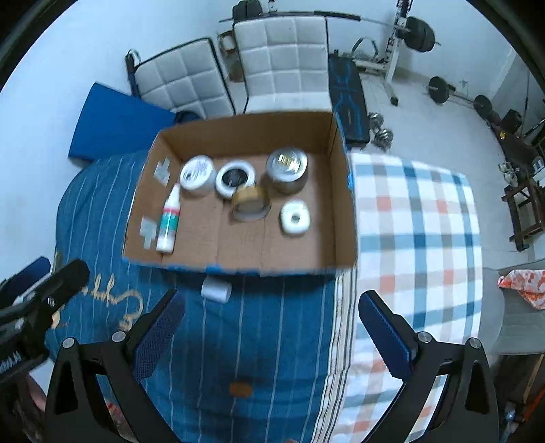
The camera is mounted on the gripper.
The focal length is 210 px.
What's the depth to the spot at [376, 260]? Measure in metres. Leave out the unit.
0.318
If I'm looking through this camera, how far away is the spot at [139, 284]? Measure in metres. Leave out the unit.
0.358
Find the depth of the spot at [283, 303]. Measure in metres. Leave out the unit.
0.319
What's the straight distance from the spot at [253, 242] over to the spot at [124, 295]? Measure in metres. Leave out the unit.
0.311
What depth does the camera see the spot at [124, 295] at? Measure in metres. Leave out the unit.
0.355
